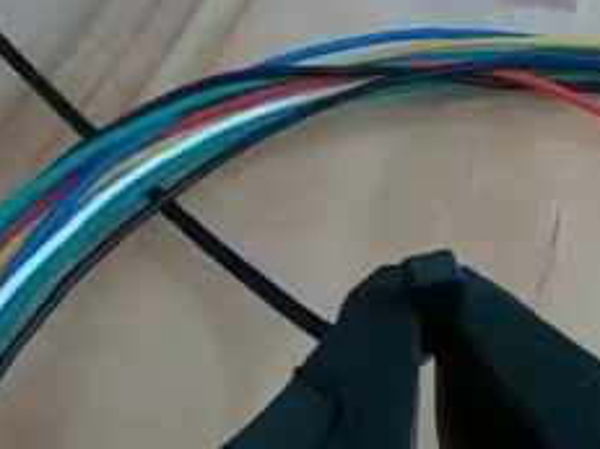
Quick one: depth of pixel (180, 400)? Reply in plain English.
The estimated depth of pixel (180, 400) from the camera is 14.9cm.
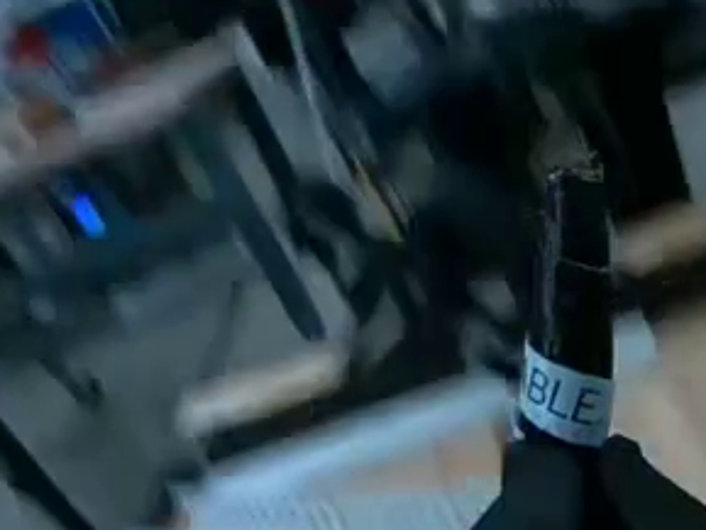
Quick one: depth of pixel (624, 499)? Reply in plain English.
The estimated depth of pixel (624, 499) from the camera is 7.9cm.
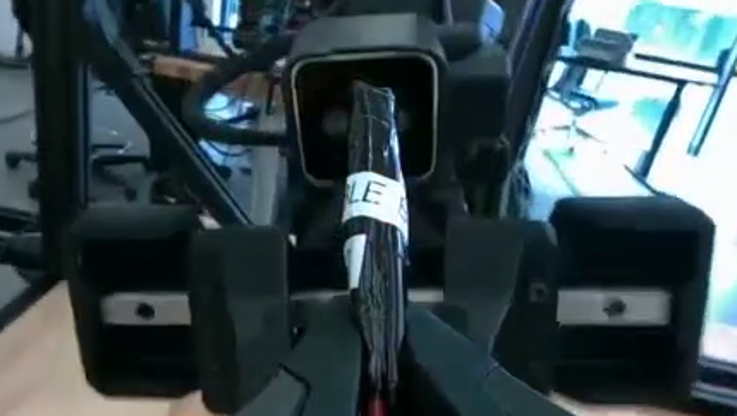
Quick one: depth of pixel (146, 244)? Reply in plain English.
The estimated depth of pixel (146, 244) from the camera is 17.1cm.
